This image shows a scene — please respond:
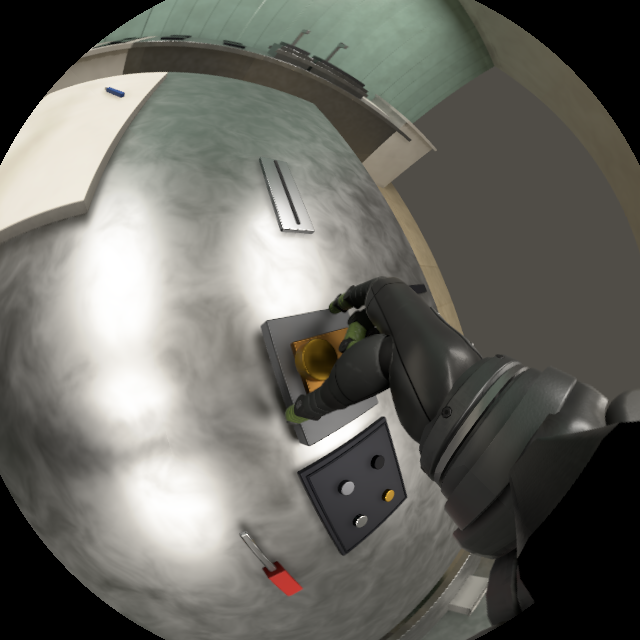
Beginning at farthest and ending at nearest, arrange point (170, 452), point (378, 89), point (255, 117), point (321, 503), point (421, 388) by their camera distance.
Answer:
point (378, 89), point (255, 117), point (321, 503), point (170, 452), point (421, 388)

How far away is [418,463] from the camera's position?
0.260 metres

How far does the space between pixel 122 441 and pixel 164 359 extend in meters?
0.081

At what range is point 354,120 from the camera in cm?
154.5

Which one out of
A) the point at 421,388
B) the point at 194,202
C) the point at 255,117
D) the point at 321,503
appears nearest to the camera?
the point at 421,388

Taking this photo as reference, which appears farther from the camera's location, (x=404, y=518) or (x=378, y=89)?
(x=378, y=89)

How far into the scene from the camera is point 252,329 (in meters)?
0.191

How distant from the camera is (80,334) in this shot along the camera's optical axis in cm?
9.6

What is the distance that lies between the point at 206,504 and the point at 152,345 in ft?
0.464

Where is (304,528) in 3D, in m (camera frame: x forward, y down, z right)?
(0.145, 0.214, -0.016)

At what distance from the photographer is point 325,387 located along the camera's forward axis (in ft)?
0.409

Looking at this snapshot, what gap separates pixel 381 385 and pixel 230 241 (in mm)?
200

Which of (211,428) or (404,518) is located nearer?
(211,428)

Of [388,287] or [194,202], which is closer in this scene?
[388,287]

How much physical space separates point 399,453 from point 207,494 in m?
0.244

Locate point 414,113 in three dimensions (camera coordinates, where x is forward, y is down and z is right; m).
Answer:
(2.013, -3.271, 1.497)

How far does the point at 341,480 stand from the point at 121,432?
21.0 centimetres

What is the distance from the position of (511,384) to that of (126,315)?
23.5 cm

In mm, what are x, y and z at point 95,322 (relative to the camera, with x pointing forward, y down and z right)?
(107, 2, -186)

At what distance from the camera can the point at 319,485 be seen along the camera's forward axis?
6.53 inches

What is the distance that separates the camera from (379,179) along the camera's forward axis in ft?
8.750

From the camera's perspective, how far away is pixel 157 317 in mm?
144

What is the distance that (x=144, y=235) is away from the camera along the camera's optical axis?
149 mm
